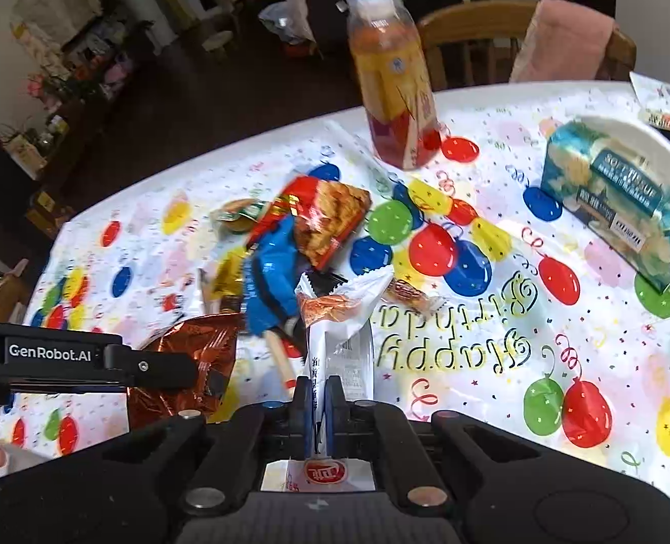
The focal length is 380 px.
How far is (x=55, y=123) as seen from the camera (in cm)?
214.3

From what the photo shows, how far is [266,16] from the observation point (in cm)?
199.6

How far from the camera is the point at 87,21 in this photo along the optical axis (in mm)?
2511

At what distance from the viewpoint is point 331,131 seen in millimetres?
426

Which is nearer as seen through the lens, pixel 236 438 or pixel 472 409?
pixel 236 438

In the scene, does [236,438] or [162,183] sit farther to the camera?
[162,183]

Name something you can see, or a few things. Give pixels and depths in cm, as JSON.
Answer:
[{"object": "soft tissue pack", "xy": [625, 201], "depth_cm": 23.1}, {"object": "white snack packet", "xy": [344, 323], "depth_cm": 15.5}]

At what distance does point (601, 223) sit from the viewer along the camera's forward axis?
270mm

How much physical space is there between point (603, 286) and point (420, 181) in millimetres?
198

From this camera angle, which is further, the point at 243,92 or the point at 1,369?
the point at 243,92

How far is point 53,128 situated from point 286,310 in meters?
3.003

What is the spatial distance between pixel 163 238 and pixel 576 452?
48.0 centimetres

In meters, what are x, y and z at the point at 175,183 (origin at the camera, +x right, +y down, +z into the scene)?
(-0.224, -0.128, 0.495)

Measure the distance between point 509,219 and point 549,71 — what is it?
509 millimetres

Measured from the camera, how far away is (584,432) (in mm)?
204

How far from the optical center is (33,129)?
2082 millimetres

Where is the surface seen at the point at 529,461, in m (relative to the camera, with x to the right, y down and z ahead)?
(0.039, 0.036, 0.060)

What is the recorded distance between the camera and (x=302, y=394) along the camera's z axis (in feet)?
0.370
